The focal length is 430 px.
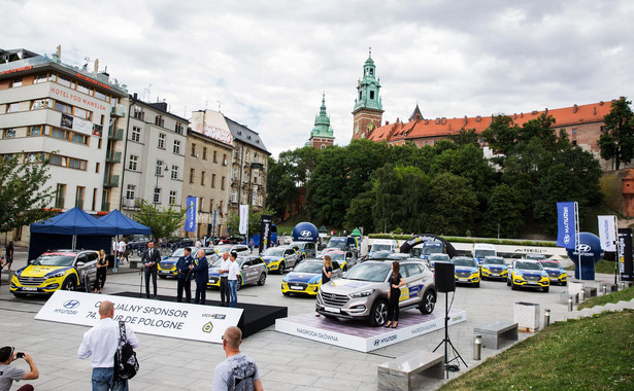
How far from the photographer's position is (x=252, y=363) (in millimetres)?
3898

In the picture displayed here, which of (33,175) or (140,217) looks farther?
(140,217)

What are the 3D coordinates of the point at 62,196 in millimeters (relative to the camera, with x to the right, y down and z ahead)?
(-22439, 45, 37719)

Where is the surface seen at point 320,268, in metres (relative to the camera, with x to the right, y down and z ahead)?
(0.13, 3.16, 18.62)

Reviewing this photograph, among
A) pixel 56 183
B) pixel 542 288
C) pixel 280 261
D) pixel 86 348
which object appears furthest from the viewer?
pixel 56 183

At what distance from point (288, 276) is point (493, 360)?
10.6 metres

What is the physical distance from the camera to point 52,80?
37.0 m

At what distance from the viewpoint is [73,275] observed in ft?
49.9

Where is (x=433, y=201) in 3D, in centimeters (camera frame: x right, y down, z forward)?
(1776, 86, 6525)

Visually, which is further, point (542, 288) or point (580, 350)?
point (542, 288)

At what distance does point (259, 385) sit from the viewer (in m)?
3.88

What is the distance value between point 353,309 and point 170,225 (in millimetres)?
22334

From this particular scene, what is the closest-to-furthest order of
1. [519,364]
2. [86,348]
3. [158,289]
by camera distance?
[86,348], [519,364], [158,289]

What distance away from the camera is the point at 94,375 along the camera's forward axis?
16.2 feet

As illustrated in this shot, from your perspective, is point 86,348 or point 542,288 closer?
point 86,348

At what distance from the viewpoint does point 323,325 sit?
35.9 ft

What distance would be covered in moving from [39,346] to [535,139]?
256 feet

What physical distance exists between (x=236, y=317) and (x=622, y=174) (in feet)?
274

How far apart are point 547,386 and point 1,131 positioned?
46.5 m

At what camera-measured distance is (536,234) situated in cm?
7112

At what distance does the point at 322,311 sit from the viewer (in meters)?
11.3

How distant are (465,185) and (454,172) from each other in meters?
6.65

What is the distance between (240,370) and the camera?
3.81m
